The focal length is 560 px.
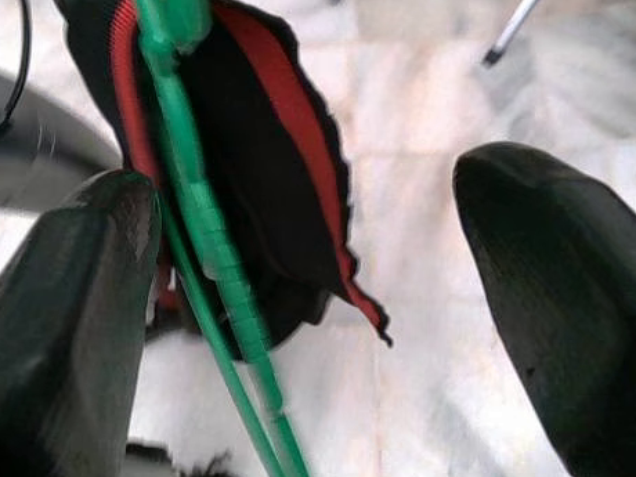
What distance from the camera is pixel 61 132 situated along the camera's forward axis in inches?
15.07

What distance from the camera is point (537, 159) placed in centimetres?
8.7

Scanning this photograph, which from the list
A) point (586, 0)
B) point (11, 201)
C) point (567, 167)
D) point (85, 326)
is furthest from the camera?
point (586, 0)

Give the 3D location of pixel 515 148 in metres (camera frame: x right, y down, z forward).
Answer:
(0.033, -0.015, 0.096)

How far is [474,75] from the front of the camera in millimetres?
911

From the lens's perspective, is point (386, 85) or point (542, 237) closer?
point (542, 237)

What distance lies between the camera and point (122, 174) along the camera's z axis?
9.1cm

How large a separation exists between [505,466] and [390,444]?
14.0 cm

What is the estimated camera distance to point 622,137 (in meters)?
0.88

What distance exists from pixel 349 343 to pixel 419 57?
0.48m

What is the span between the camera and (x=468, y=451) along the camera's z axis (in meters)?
0.72

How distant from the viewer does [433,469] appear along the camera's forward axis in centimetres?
71.8

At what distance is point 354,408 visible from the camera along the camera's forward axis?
74.6cm

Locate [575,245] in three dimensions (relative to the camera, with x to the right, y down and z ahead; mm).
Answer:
(31, 1, 70)

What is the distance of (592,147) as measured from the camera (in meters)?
0.88

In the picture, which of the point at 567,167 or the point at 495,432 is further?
the point at 495,432

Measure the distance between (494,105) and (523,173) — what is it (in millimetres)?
871

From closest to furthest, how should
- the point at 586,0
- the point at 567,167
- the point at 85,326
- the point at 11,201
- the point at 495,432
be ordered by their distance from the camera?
the point at 85,326, the point at 567,167, the point at 11,201, the point at 495,432, the point at 586,0

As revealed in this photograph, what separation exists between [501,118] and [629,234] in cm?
87.7

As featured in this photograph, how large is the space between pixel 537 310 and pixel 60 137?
1.240 feet

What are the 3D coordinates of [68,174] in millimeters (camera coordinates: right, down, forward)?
(-182, -46, 392)

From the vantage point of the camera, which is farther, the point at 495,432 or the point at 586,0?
the point at 586,0
